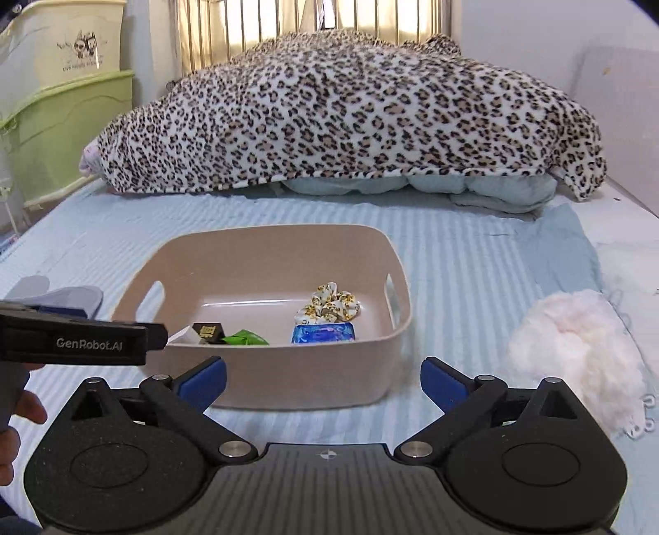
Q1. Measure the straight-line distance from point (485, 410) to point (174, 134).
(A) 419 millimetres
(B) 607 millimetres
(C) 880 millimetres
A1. C

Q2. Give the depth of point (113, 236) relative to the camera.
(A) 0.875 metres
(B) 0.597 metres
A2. B

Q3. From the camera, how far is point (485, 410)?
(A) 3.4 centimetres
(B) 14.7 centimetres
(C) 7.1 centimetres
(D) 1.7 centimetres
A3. C

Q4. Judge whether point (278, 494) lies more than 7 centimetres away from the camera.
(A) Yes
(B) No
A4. B

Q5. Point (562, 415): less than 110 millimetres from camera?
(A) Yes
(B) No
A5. A

